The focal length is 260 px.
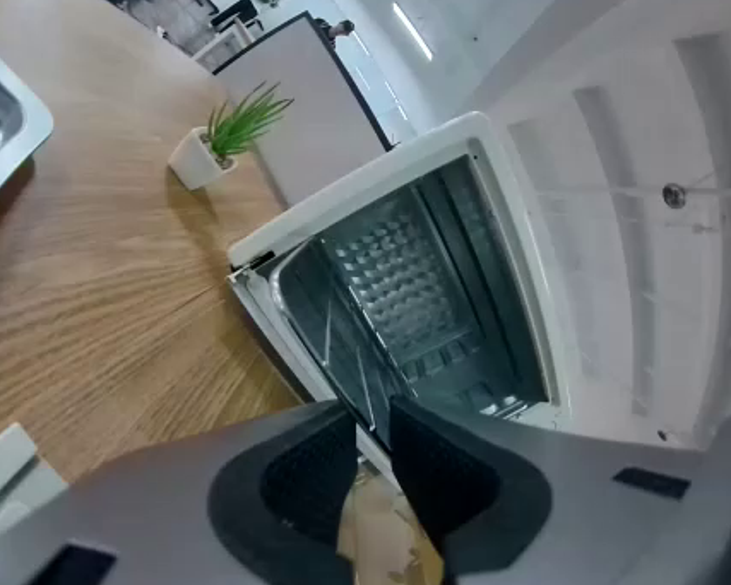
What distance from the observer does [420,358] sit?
504 millimetres

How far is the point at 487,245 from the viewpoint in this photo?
24.6 cm

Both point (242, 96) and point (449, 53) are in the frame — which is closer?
point (242, 96)

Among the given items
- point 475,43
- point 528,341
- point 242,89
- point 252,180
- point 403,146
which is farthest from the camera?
point 475,43

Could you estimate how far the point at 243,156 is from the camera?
38.9 centimetres

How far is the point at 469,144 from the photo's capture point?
17.7 centimetres

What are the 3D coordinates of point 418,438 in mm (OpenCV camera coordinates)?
(18, 51, 83)

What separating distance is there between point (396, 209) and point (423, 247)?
83 millimetres

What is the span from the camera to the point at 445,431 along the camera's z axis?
7.3 cm

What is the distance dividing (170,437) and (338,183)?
0.657 ft

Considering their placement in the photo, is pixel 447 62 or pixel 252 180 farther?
pixel 447 62

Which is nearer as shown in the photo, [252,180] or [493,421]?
[493,421]

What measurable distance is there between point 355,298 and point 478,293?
0.220m

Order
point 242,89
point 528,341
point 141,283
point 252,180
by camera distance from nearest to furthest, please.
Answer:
point 141,283 < point 528,341 < point 252,180 < point 242,89

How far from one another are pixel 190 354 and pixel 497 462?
18.3 centimetres

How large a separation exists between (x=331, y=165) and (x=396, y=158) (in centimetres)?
35.1

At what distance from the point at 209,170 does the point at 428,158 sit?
20.0 centimetres

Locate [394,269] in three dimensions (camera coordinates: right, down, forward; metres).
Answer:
(0.053, -0.042, 0.466)

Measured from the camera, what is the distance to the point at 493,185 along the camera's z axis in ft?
0.614

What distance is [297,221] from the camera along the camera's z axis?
198 mm

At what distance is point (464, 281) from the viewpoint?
41.6cm

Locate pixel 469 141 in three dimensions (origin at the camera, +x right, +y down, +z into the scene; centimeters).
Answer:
(8.2, -11.9, 17.5)

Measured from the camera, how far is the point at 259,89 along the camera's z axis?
1.430 feet
